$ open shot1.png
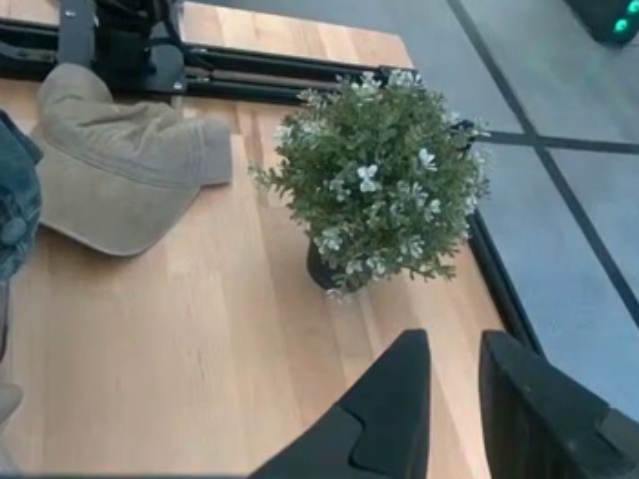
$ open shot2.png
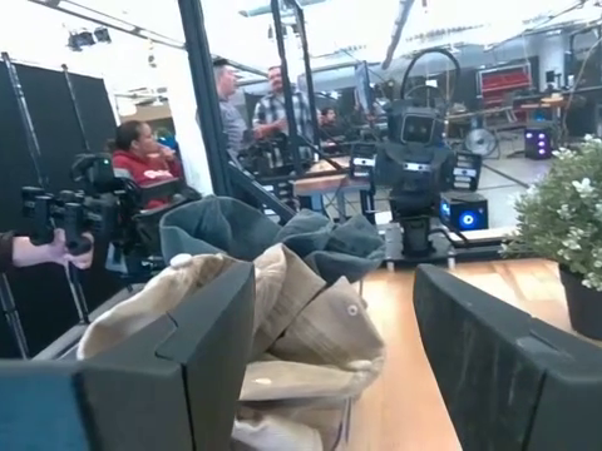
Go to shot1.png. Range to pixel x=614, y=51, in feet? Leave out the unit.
10.6
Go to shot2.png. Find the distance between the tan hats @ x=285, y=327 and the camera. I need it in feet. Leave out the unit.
1.1
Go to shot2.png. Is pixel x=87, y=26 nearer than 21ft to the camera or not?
yep
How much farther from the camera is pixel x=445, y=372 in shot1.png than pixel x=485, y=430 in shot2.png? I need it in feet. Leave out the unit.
1.6
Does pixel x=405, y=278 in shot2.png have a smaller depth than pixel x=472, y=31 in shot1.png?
yep
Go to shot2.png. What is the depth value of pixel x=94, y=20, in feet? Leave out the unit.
11.2
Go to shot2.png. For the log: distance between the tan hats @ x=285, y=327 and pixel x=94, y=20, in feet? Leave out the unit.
13.0
